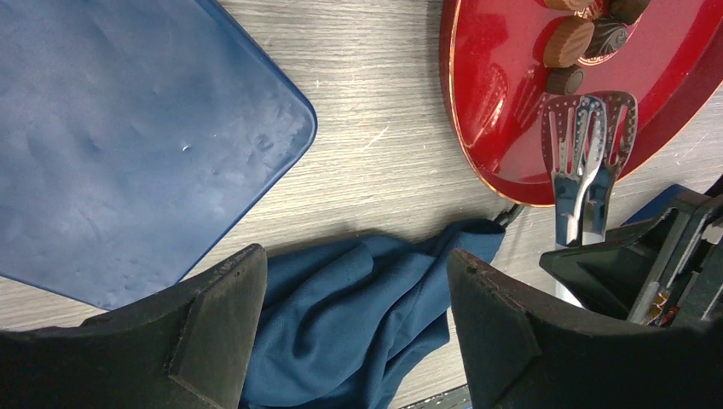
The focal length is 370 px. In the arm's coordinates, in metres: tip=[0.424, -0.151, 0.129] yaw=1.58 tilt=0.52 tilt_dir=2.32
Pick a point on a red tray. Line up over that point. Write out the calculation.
Red tray: pixel (494, 85)
Going straight down, the gripper lands at: (294, 161)
Error right in the picture ~ 0.151 m
Error up in the picture ~ 0.033 m
Picture right, in the arm's axes = (cos(yaw), sin(yaw)) = (cos(1.58), sin(1.58)) = (-0.009, 1.000)
Picture up, in the arm's axes = (-sin(yaw), cos(yaw)) = (-1.000, -0.009)
Move = error right * picture right + error up * picture up = 0.151 * (-0.009, 1.000) + 0.033 * (-1.000, -0.009) = (-0.034, 0.151) m
New position = tip + move = (0.424, -0.151) + (-0.034, 0.151) = (0.390, 0.000) m
Length of the move = sqrt((-0.034)**2 + 0.151**2) = 0.155 m
Lined up before moving (within 0.02 m)? 0.155 >= 0.02, so no
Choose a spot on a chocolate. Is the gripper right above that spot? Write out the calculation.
Chocolate: pixel (570, 43)
Going straight down, the gripper lands at: (294, 161)
Error right in the picture ~ 0.197 m
Error up in the picture ~ 0.060 m
Picture right, in the arm's axes = (cos(yaw), sin(yaw)) = (cos(1.58), sin(1.58)) = (-0.009, 1.000)
Picture up, in the arm's axes = (-sin(yaw), cos(yaw)) = (-1.000, -0.009)
Move = error right * picture right + error up * picture up = 0.197 * (-0.009, 1.000) + 0.060 * (-1.000, -0.009) = (-0.062, 0.196) m
New position = tip + move = (0.424, -0.151) + (-0.062, 0.196) = (0.362, 0.045) m
Length of the move = sqrt((-0.062)**2 + 0.196**2) = 0.206 m
Lined up (within 0.02 m)? 0.206 >= 0.02, so no
